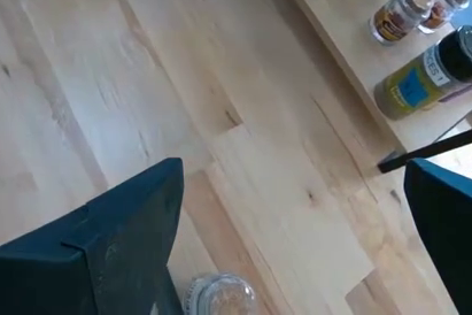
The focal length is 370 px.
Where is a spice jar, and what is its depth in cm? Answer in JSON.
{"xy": [403, 14], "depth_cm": 37.5}
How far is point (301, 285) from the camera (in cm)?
31.5
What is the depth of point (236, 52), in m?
0.38
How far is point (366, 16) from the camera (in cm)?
41.6
